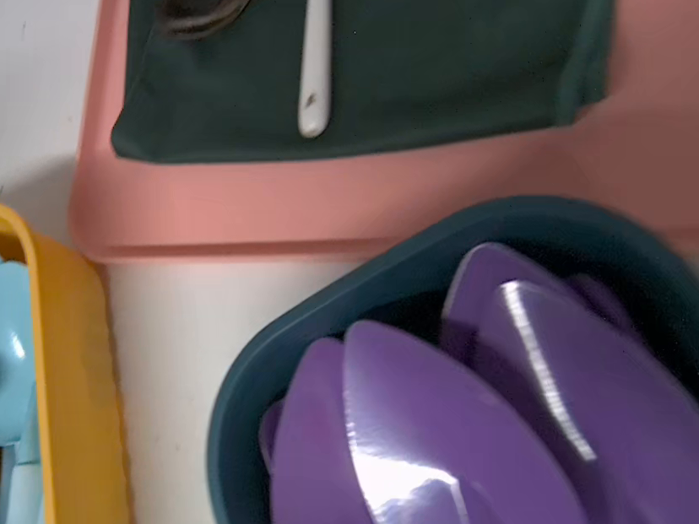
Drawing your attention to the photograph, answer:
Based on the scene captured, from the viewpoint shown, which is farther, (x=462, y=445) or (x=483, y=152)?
(x=483, y=152)

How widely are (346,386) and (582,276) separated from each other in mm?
85

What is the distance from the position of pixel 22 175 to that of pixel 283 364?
26.4 cm

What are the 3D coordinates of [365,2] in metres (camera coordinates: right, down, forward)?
(0.006, -0.119, 0.290)

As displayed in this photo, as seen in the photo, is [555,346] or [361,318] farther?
[361,318]

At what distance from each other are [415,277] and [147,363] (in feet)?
0.544

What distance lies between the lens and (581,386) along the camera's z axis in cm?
19.1

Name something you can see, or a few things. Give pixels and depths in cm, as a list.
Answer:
- dark blue box (229, 409): 20.9 cm

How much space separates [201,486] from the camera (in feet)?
0.893

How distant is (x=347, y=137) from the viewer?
0.908 feet

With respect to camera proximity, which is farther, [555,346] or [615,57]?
[615,57]

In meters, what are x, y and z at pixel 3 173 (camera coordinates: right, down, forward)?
(-0.246, -0.059, 0.370)

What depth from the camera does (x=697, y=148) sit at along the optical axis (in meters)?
0.237

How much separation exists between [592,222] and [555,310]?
2.9 cm

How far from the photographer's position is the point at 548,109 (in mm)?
243

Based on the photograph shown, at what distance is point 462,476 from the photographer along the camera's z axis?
0.195 metres

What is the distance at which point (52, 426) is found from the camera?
236mm

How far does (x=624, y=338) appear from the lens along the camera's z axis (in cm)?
18.9
